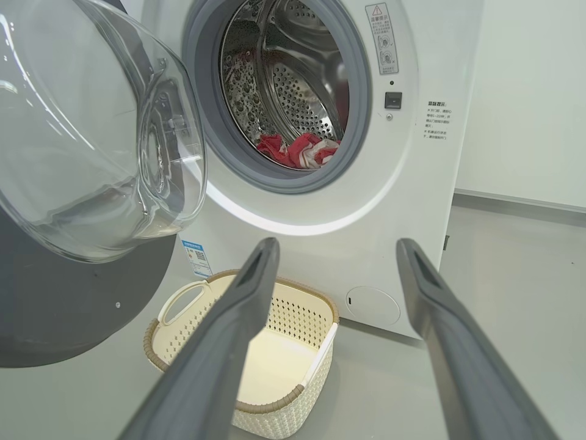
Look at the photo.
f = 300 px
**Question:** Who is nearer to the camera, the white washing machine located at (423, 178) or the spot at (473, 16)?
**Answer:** spot at (473, 16)

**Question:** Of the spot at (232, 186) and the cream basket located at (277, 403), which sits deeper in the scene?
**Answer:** spot at (232, 186)

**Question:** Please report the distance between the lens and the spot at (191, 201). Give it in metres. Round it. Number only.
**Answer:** 0.34

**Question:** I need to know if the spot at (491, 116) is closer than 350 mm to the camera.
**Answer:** No.

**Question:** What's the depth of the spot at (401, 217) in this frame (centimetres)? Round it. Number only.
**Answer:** 42

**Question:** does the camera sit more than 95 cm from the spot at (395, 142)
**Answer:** No.

